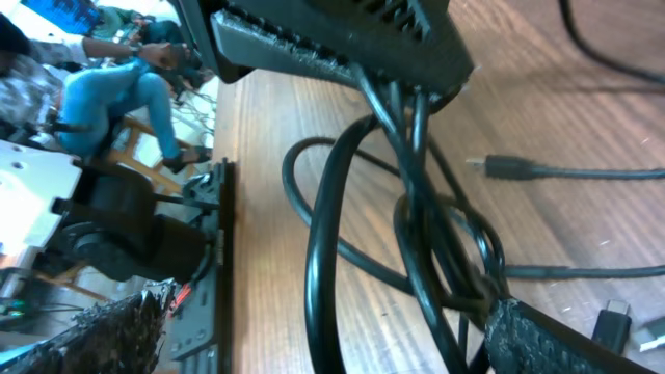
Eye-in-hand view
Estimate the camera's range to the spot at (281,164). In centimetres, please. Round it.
42 centimetres
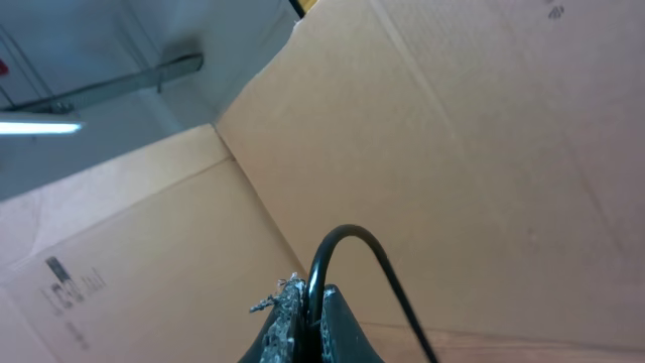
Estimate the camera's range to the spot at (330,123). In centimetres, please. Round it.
71 centimetres
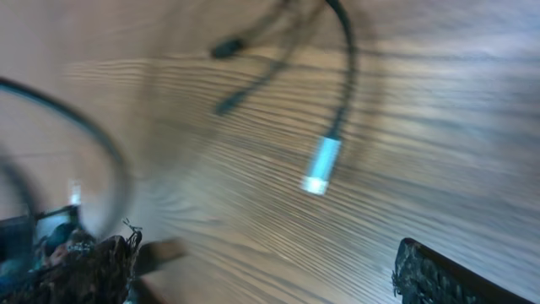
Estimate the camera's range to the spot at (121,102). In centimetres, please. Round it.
42 centimetres
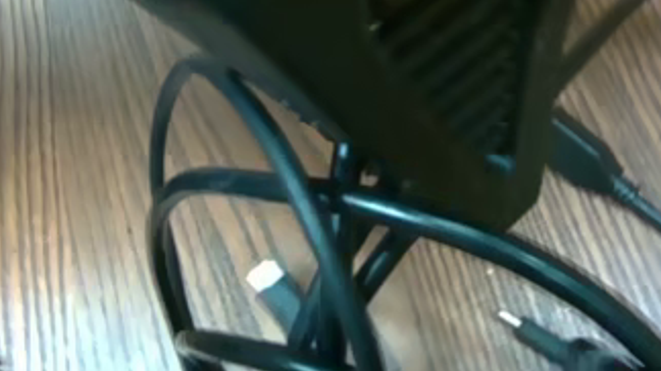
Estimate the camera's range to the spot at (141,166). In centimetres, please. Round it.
26 centimetres
